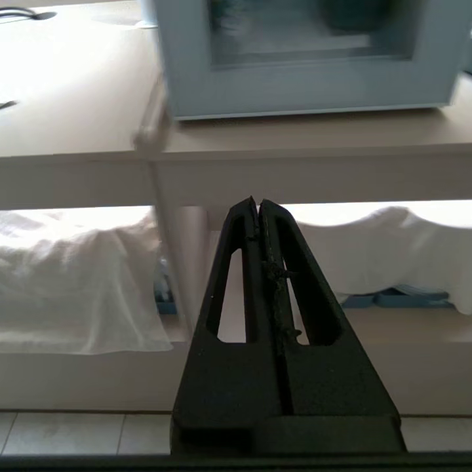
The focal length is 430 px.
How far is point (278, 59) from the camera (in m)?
0.546
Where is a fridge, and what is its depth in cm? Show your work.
Location: (312, 58)
Endpoints: (163, 60), (465, 60)
Apparent span = 465 - 163 = 302 px
Physical span ≈ 38.4 cm
Depth = focal length × physical span / apparent span = 430 × 38.4 / 302 = 54.7 cm
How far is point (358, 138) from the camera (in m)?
0.563
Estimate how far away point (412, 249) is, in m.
0.830
